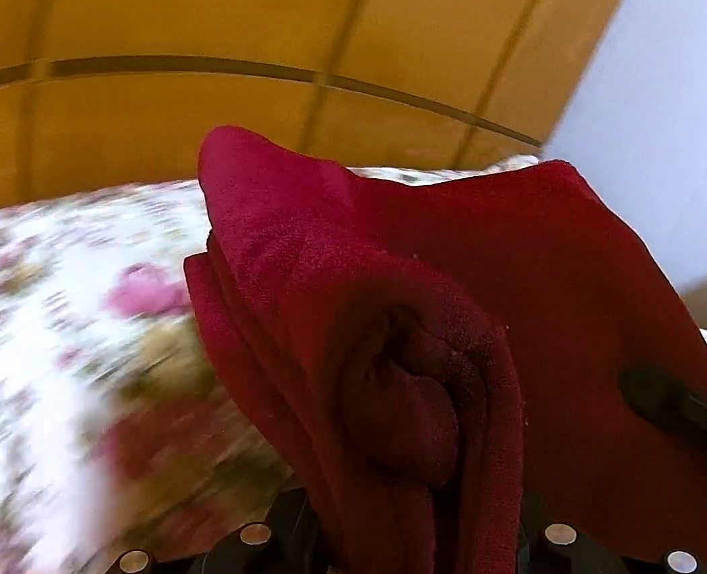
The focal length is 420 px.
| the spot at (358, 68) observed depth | 55 centimetres |
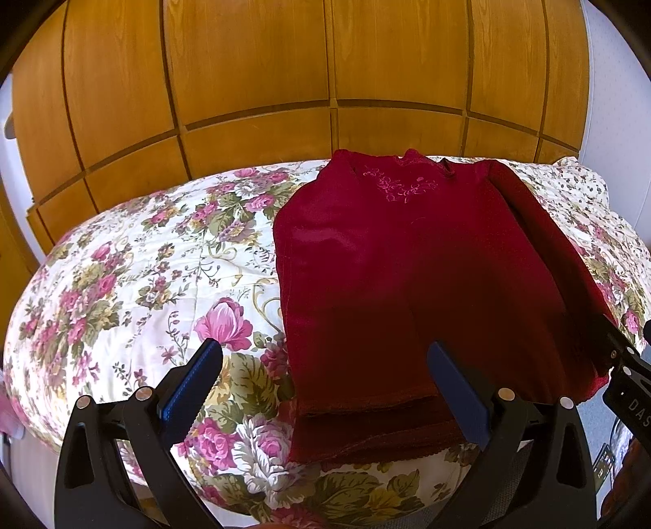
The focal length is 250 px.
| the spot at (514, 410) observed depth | 5 centimetres |
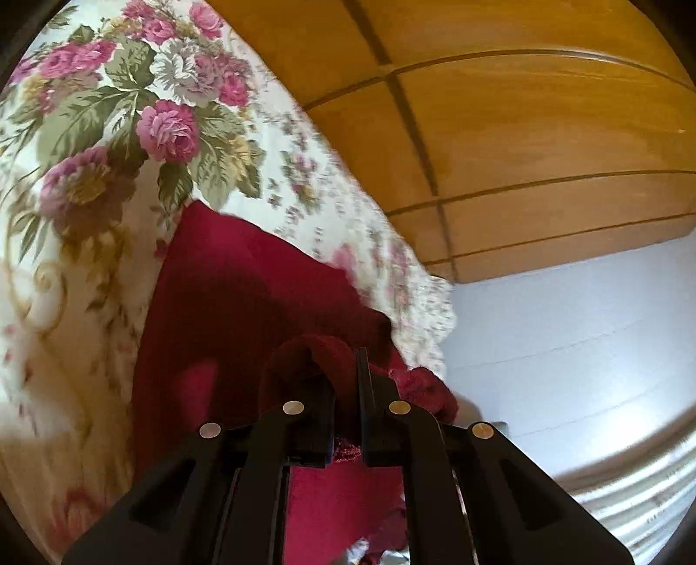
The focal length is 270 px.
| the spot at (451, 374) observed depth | 120 centimetres |
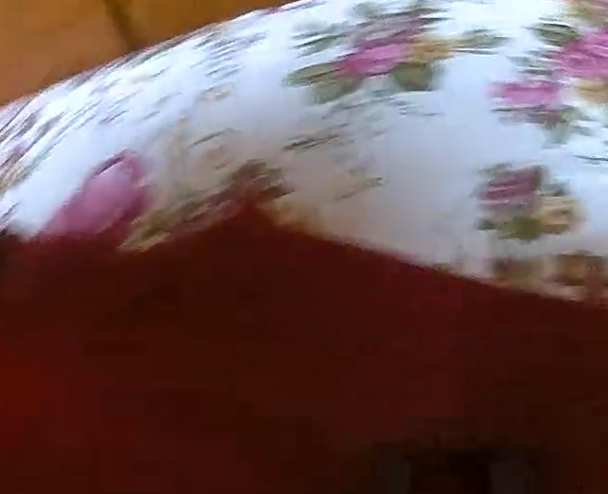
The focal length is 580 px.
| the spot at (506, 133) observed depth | 19 centimetres |
